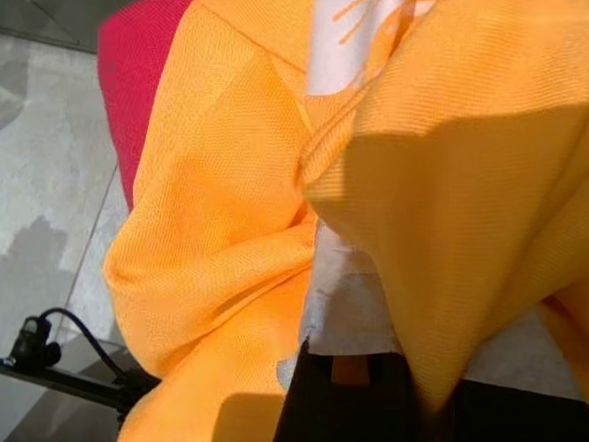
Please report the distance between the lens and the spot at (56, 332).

About 0.82 metres.

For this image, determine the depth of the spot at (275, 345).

About 0.11 metres.

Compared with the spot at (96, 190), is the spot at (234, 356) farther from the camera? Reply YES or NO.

NO.

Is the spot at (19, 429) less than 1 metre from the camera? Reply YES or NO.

YES.

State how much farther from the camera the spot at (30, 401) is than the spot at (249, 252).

About 0.43 metres.

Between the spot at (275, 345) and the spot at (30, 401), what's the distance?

About 0.51 metres.

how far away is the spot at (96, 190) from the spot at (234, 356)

About 0.78 metres.

